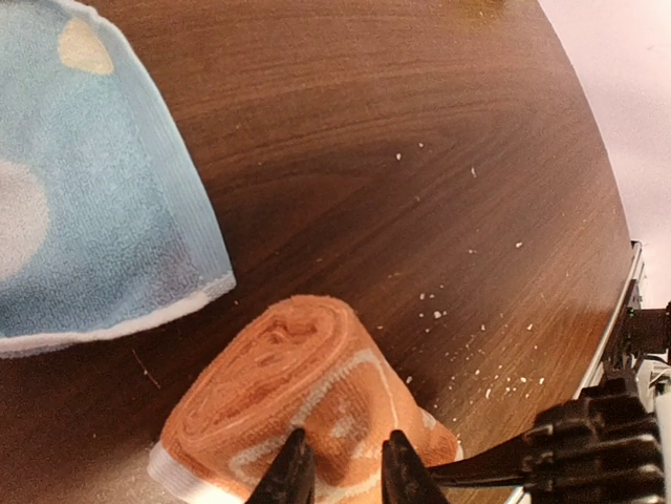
Of the light blue towel at x=94, y=210 and the spot at pixel x=490, y=72, the more distant from the viewpoint is the spot at pixel x=490, y=72.
Ranking the spot at pixel x=157, y=381 and the spot at pixel x=492, y=402 by depth, the farther comes out as the spot at pixel x=492, y=402.
In this image, the depth of the spot at pixel x=280, y=268 is roughly 14.9 centimeters.
Looking at the spot at pixel x=382, y=286 and the spot at pixel x=163, y=129, what sits nearer the lens is the spot at pixel x=163, y=129.
Straight-line distance, the light blue towel at x=94, y=210 to the spot at pixel x=621, y=161: 66.2 centimeters.
The distance separating the spot at pixel x=157, y=381 and the spot at pixel x=163, y=129 is roughly 9.6 centimeters.
The spot at pixel x=280, y=268 and the spot at pixel x=382, y=286 sit about 5.4 centimeters from each other.
